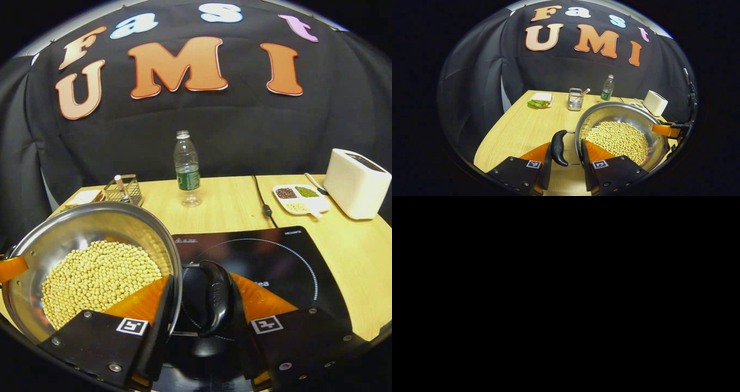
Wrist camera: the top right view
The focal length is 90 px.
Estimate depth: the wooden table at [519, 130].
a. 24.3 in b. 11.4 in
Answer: b
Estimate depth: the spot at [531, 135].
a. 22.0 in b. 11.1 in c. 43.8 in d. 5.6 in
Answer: b
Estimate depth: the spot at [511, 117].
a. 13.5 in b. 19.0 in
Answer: a
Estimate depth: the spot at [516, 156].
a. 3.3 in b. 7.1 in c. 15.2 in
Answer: b
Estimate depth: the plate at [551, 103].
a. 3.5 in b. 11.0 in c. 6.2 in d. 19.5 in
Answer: d
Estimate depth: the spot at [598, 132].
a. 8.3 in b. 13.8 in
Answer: a
